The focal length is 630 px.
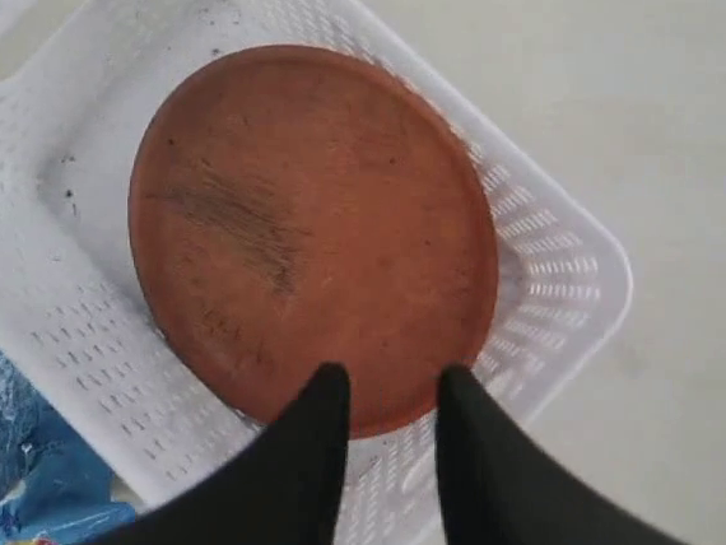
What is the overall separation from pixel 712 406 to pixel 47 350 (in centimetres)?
25.1

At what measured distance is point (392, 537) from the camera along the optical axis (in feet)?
0.633

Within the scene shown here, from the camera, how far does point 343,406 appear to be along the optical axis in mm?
101

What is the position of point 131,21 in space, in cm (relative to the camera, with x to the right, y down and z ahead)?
(-9.6, -10.4, 26.1)

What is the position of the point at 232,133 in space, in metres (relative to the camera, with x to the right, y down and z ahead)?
(-0.049, -0.052, 0.234)

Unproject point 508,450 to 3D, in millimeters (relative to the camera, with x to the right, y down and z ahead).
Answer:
(20, 24, 86)

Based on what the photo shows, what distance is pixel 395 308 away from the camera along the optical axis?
229 millimetres

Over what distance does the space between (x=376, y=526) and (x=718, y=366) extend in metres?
0.154

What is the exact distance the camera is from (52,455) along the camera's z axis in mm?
233

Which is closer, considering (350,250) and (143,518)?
(143,518)

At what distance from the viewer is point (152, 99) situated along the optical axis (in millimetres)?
281

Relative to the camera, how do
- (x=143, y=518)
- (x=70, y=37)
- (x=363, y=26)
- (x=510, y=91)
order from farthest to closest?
(x=510, y=91), (x=70, y=37), (x=363, y=26), (x=143, y=518)

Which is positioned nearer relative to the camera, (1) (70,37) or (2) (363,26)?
(2) (363,26)

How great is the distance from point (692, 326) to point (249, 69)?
0.662 ft

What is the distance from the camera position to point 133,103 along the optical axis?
0.923 ft

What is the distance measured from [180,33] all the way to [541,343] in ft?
0.673

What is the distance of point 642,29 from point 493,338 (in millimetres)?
146

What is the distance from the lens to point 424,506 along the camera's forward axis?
7.46 inches

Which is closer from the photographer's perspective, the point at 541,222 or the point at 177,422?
the point at 541,222

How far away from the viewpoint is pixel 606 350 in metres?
0.260

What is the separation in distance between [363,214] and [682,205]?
13.7 centimetres

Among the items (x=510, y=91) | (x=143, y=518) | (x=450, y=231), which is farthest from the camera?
(x=510, y=91)

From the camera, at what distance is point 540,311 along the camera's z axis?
22.2cm
